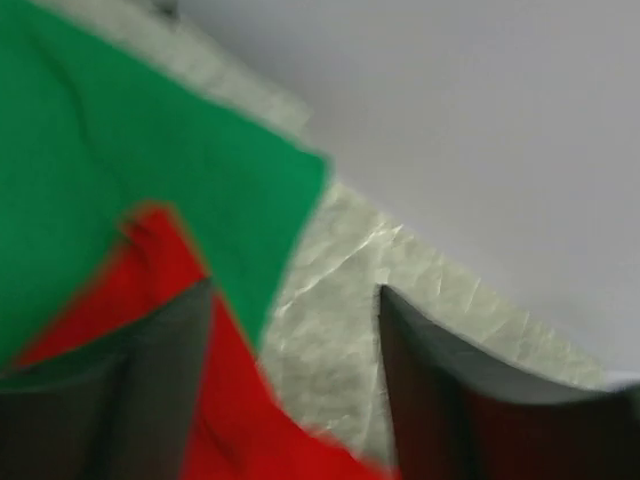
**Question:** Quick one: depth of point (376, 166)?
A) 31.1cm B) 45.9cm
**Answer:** B)

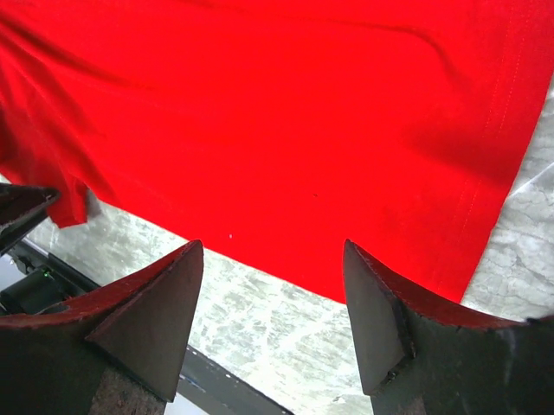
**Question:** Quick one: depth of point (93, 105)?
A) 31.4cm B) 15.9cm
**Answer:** A)

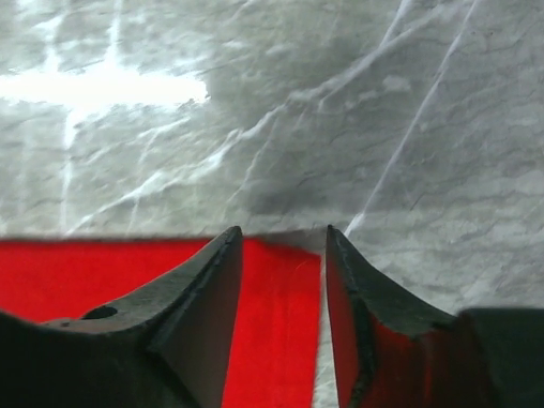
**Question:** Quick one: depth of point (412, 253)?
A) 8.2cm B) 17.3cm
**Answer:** B)

